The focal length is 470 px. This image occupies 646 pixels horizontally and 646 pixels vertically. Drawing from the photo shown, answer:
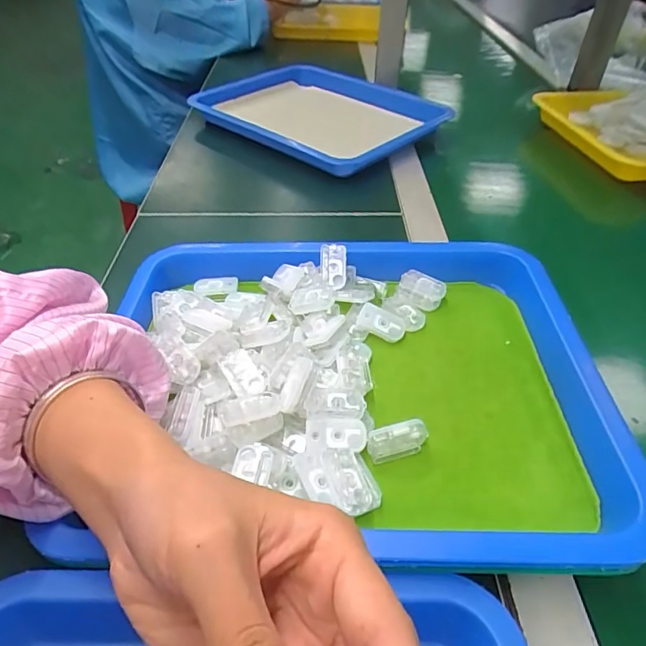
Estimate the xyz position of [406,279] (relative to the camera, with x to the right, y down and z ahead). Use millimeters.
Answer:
(70, -37, 398)

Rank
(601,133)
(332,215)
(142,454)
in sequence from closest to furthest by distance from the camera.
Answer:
(142,454) < (332,215) < (601,133)

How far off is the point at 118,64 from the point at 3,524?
1.102 metres

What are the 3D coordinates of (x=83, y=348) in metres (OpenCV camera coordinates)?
(-0.123, 0.013, 0.241)

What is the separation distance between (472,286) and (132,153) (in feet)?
3.646

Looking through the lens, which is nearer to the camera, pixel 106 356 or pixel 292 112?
pixel 106 356

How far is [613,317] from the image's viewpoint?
803 mm

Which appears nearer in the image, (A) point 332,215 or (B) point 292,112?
(A) point 332,215

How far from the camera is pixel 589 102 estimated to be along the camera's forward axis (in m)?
0.768

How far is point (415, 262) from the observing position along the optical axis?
0.411 m

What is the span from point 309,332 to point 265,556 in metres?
0.206

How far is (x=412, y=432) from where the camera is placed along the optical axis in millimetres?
286

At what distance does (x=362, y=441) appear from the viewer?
0.930 ft

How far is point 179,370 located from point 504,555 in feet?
0.723

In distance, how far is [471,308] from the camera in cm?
39.4

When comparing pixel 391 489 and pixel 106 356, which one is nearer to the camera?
pixel 106 356

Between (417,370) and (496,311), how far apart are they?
92 millimetres

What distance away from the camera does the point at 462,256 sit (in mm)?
405

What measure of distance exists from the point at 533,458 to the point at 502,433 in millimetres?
24

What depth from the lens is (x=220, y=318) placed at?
1.150 feet

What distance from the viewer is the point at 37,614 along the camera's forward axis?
0.219m

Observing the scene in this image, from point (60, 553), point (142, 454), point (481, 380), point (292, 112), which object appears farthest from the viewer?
point (292, 112)

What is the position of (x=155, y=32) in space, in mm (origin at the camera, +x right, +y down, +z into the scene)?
(-357, -621, 1005)
